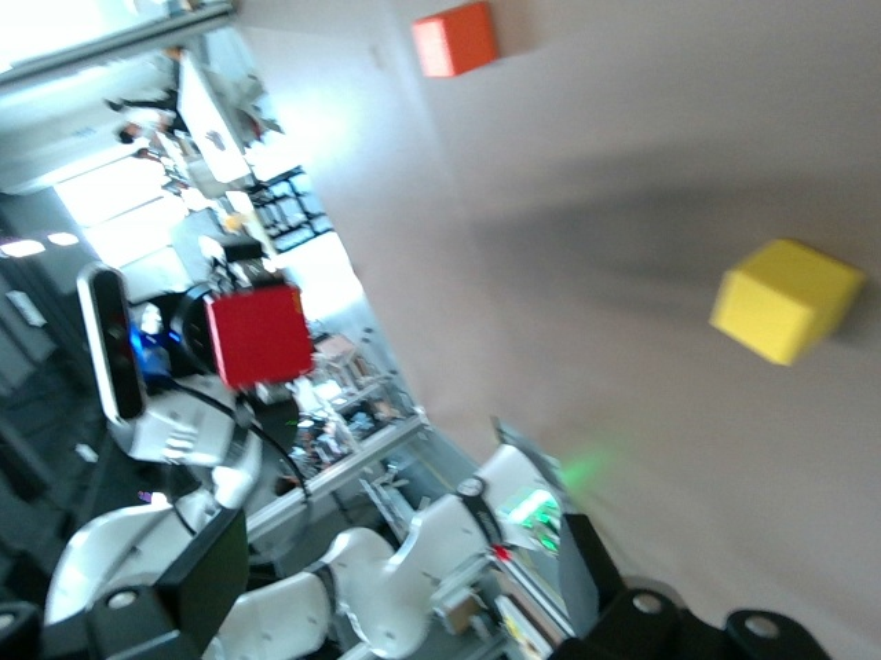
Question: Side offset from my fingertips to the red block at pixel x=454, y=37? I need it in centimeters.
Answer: right 2.3

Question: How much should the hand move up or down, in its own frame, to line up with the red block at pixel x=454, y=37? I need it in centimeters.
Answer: up 27.8

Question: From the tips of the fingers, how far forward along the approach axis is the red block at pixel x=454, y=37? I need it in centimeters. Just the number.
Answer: 32.6

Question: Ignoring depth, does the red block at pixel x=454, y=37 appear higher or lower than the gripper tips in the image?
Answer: higher

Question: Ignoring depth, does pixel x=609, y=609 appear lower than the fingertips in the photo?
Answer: yes

